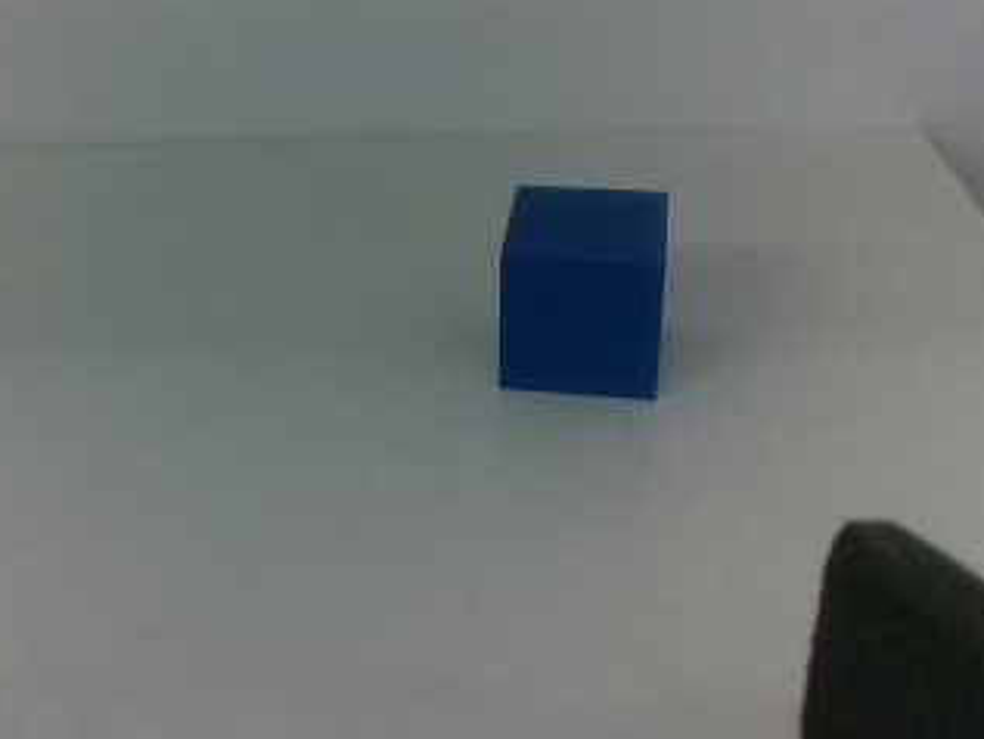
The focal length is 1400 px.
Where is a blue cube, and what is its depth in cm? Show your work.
Location: (591, 234)
Edge pixels: (573, 394), (589, 189)
Apparent size = √((589 - 573)² + (394 - 189)²) = 206 px
Physical size ≈ 6.8 cm
Distance from the camera = focal length · physical size / apparent size = 1400 · 6.8 / 206 = 46.2 cm
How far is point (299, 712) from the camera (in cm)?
33.9
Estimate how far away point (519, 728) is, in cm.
33.3
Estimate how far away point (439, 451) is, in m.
0.43
